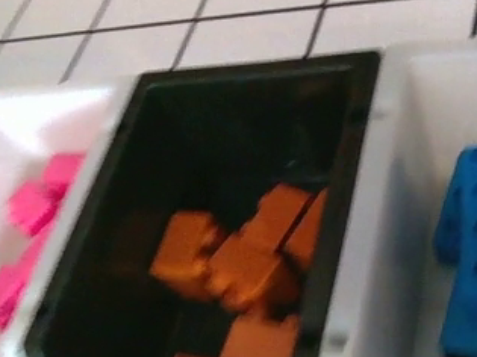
Which is physically smaller: the orange brick near <279, 209>, or the orange-brown brick near <252, 279>?
Answer: The orange brick.
On screen, must the orange brick near <279, 209> move down or up to reach the orange-brown brick near <252, 279>?
Answer: Down.
Which way does the orange brick near <279, 209> have to go in the picture to reach the black container near <208, 138>? Up or down?
Answer: Up.
